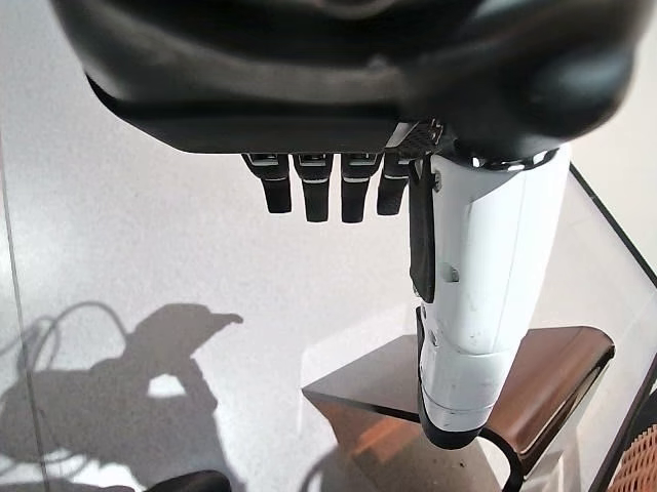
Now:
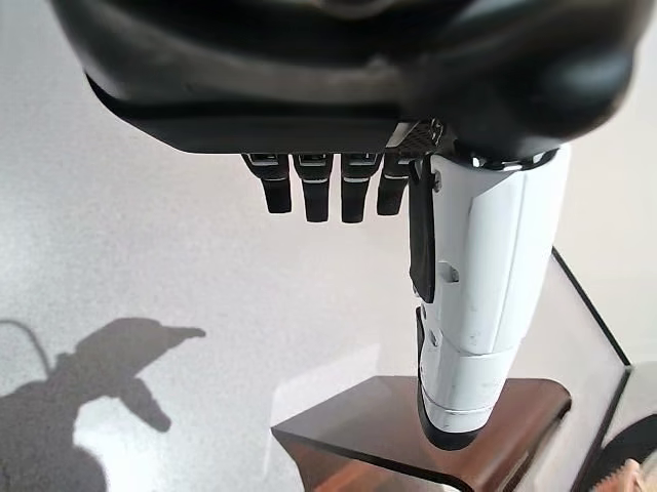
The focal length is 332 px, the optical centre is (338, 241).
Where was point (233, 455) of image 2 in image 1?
[267, 415]
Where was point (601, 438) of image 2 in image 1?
[647, 385]
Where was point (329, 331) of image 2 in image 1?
[352, 294]
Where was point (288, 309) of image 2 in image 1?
[310, 274]
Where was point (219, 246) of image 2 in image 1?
[234, 217]
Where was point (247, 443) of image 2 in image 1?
[280, 403]
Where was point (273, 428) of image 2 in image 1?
[304, 389]
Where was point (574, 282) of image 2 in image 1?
[616, 227]
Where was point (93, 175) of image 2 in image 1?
[103, 157]
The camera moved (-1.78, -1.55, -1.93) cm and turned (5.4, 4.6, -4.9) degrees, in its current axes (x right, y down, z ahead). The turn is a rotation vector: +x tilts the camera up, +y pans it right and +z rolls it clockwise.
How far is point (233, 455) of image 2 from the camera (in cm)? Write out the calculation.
Match in image 1: (267, 415)
Lens distortion: small
With the camera's turn undone = (267, 415) rotated by (-5.4, -4.6, 4.9) degrees = (216, 453)
Parallax in x = 216 - 233 = -17 px
Pixels from centre = 216 - 338 = -122 px
Depth = (focal length * move right - pixels from centre * move ahead) / parallax = (332 * (-1.78) - (-122) * (-1.93)) / (-17) = (-590.96 - 235.46) / (-17) = -826.42 / (-17) = 48.6 cm
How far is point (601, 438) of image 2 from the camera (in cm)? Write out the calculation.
Match in image 1: (647, 385)
Lens distortion: small
With the camera's turn undone = (647, 385) rotated by (-5.4, -4.6, 4.9) degrees = (600, 437)
Parallax in x = 600 - 601 = -1 px, too small to triangulate
Depth by eye ~ 129.2 cm
